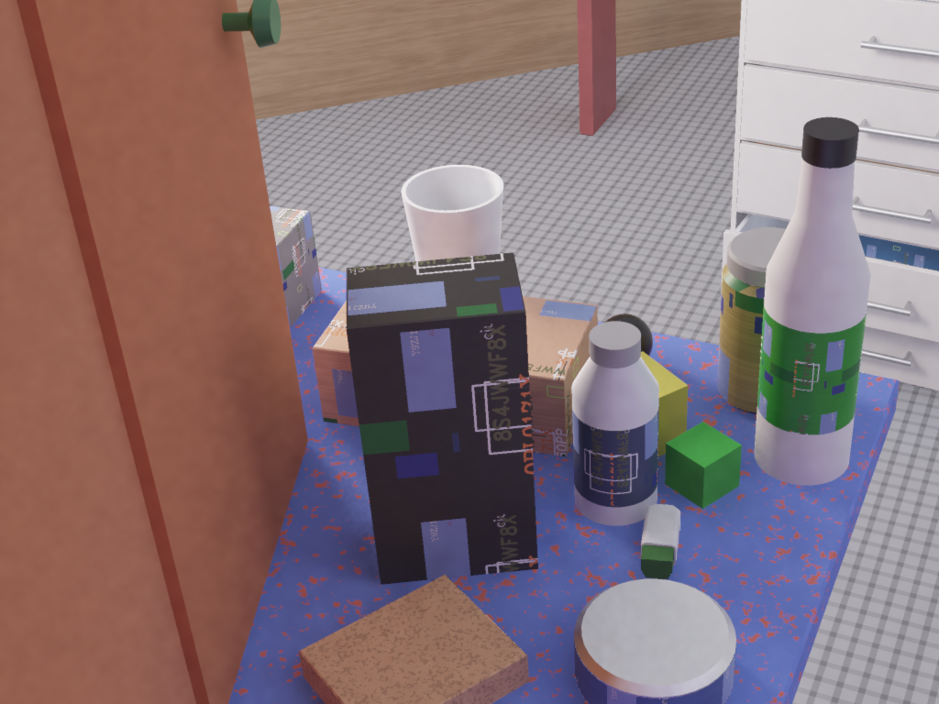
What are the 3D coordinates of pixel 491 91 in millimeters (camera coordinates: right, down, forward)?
(59, -687, 3635)

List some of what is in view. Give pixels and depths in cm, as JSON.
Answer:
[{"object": "plug", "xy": [659, 541], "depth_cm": 80.9}, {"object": "bottle", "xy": [814, 318], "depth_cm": 79.9}]

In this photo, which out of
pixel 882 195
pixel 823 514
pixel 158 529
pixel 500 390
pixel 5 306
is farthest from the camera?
pixel 882 195

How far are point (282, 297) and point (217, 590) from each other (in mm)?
213

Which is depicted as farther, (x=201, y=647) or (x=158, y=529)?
(x=201, y=647)

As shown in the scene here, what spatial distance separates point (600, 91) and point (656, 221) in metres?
0.501

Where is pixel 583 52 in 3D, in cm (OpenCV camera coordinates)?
(26.9, -70.7, 325.7)

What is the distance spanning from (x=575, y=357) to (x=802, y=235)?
17.7 centimetres

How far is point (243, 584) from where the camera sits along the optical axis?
0.775 m

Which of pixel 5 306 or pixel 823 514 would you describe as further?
pixel 823 514

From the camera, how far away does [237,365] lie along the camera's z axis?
763mm

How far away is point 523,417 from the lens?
0.756 m

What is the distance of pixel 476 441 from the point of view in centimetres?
76.3

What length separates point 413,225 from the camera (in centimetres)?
98.8

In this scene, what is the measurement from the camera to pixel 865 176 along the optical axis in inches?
89.46

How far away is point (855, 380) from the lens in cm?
83.6

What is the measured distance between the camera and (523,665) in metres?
0.737

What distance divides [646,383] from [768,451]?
116mm
